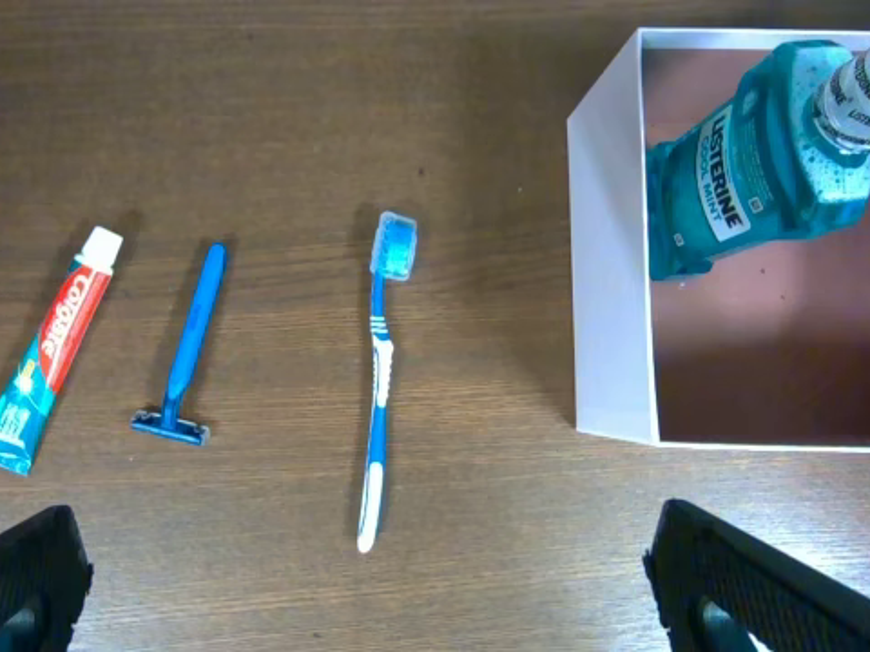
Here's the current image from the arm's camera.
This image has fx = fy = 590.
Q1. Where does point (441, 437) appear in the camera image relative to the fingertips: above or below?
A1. above

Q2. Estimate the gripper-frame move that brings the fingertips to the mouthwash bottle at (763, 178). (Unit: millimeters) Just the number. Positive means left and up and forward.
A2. -156, +23, +165

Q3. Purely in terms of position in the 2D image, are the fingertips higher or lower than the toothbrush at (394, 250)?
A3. lower

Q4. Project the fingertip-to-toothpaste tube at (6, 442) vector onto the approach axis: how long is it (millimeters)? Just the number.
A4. 187

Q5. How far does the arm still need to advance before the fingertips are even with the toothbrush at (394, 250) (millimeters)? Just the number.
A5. 247

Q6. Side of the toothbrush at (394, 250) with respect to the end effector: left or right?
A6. right

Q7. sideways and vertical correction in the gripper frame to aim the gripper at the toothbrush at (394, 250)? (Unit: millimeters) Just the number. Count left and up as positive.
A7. -12, -35

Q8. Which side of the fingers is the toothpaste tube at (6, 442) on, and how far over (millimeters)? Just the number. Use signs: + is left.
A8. +200

